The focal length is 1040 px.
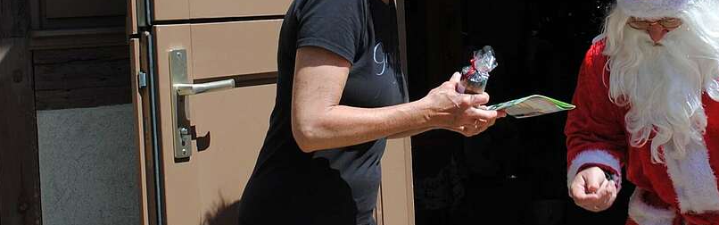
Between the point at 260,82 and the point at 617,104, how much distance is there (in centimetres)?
116

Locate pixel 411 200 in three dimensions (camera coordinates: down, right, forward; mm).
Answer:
(299, 179, 3571)

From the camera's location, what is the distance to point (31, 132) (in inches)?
139

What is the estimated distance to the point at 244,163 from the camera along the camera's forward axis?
311cm

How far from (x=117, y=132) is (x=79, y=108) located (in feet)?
0.48

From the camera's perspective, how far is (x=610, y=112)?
2514 mm

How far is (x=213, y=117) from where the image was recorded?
3019 mm

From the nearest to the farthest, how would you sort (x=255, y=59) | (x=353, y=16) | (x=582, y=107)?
1. (x=353, y=16)
2. (x=582, y=107)
3. (x=255, y=59)

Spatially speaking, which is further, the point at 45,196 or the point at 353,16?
the point at 45,196

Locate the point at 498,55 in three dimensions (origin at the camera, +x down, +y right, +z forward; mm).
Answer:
(-436, 1069, 7980)

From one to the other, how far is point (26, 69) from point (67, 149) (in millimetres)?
295

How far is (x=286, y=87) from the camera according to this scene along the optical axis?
2222 millimetres

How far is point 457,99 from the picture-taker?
7.00ft

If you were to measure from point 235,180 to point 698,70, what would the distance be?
1413mm

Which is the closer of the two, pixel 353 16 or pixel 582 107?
pixel 353 16

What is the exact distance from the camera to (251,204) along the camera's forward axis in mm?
2302

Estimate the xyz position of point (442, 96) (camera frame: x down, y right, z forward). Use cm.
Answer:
(-3, 17, 213)

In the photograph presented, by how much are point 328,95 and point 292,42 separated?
0.58ft

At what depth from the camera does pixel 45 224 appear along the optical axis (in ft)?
11.7

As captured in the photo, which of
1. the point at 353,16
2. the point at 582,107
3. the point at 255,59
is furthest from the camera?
the point at 255,59

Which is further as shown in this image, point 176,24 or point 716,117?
point 176,24

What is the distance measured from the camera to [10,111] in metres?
3.51

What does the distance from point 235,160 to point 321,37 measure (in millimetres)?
1108
